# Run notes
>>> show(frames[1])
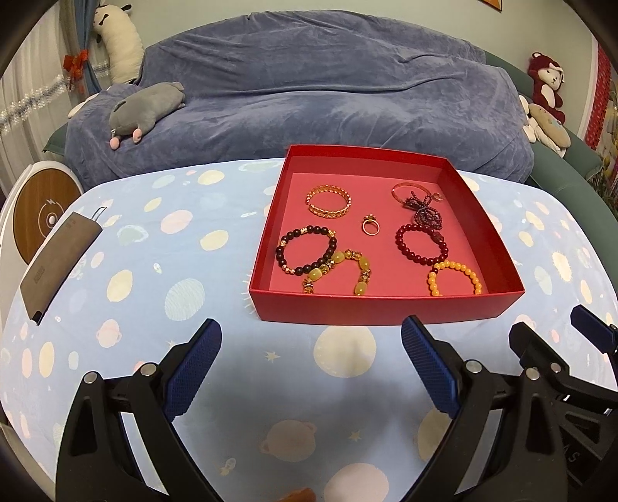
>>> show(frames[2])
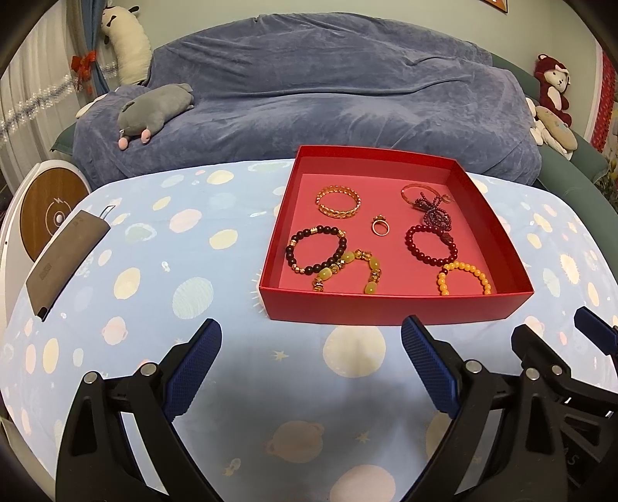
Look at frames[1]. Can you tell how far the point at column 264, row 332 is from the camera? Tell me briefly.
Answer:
It's 7.5 in away.
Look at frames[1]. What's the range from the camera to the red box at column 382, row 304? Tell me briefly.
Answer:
Approximately 6.4 in.
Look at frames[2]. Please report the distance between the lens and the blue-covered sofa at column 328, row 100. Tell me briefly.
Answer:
The depth is 31.3 in.
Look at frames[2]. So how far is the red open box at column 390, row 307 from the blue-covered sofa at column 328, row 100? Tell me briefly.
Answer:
It comes to 35.1 in.
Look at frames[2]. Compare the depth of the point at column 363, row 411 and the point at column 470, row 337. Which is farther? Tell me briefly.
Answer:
Probably the point at column 470, row 337.
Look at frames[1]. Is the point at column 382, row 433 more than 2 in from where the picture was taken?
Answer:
yes
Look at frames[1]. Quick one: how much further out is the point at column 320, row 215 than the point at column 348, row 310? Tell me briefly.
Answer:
Approximately 4.4 in.
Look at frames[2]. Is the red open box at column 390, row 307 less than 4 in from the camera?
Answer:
no
